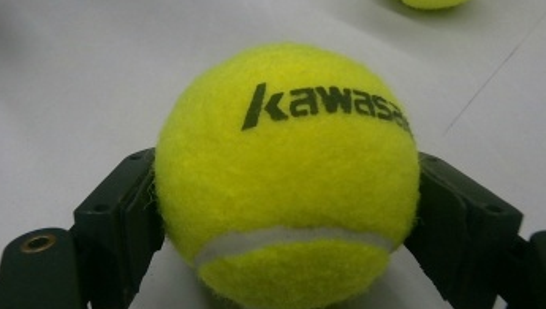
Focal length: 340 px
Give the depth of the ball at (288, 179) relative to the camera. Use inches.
Roughly 2.3 inches.
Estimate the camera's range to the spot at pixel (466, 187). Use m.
Close to 0.079 metres.
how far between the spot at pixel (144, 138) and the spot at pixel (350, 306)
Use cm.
Approximately 10.0 centimetres.
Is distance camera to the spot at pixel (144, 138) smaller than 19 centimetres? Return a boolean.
true
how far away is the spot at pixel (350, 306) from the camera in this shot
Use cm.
Around 10.4 centimetres.
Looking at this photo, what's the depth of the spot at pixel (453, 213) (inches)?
About 3.0 inches.
